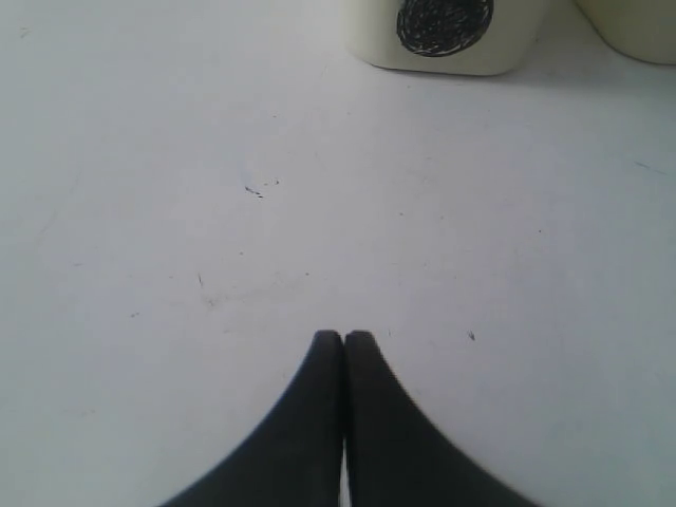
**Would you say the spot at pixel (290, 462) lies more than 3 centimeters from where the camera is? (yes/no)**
yes

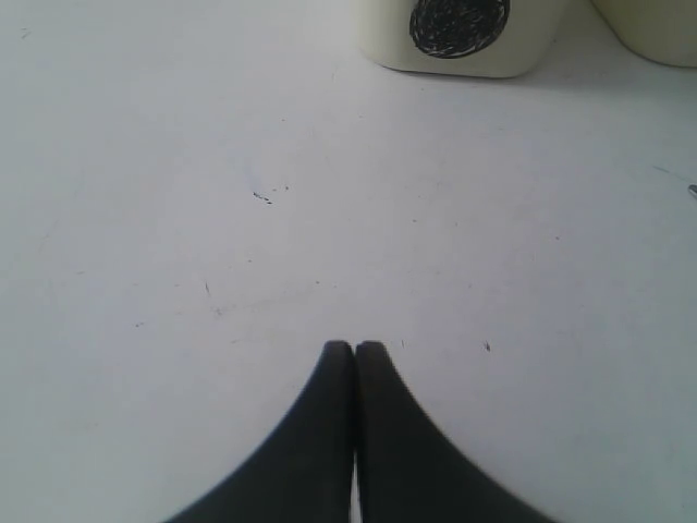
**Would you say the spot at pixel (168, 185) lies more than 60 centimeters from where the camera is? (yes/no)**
no

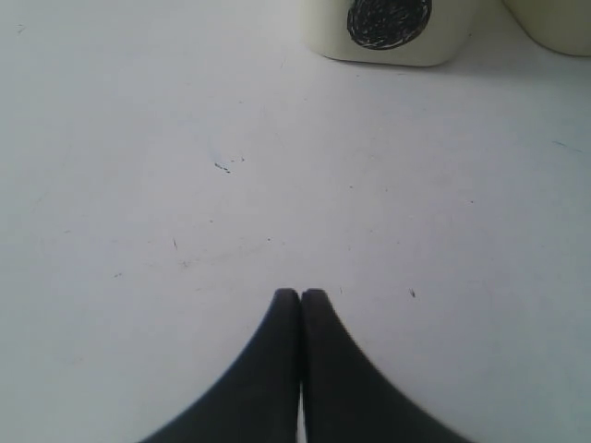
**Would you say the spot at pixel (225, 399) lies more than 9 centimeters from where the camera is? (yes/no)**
no

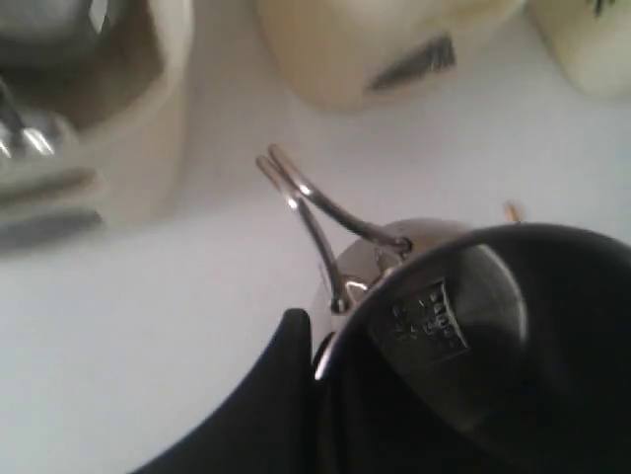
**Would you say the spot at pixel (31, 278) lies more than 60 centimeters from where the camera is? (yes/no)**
no

